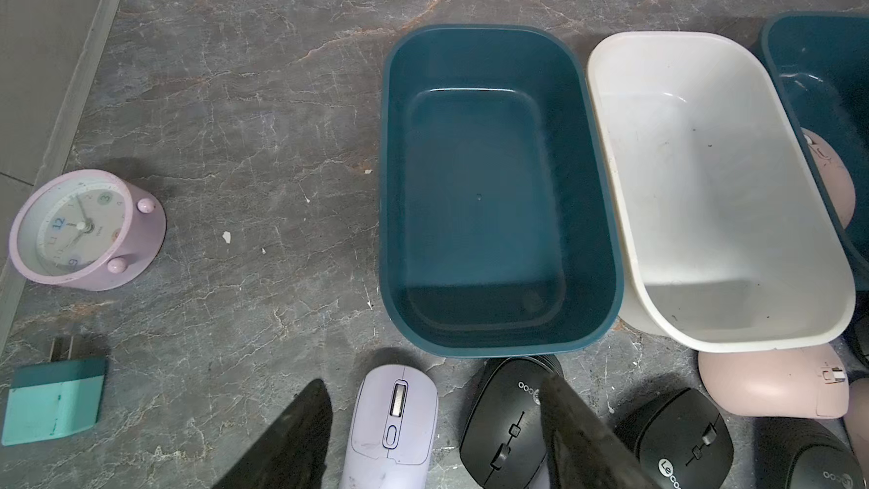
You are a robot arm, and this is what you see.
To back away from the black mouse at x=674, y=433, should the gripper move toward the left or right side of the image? Left
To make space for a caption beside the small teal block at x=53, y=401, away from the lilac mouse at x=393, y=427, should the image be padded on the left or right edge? Left
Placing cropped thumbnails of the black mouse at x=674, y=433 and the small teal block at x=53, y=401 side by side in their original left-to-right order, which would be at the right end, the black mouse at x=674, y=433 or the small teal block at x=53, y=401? The black mouse
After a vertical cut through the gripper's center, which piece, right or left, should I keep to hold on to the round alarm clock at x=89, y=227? Left
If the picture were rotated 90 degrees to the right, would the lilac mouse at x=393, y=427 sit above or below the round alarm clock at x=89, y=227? Below
